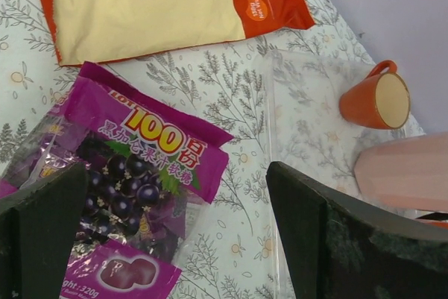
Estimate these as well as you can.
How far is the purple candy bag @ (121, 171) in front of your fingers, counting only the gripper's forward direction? around 0.028 metres
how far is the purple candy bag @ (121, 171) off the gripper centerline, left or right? 0.035 metres left
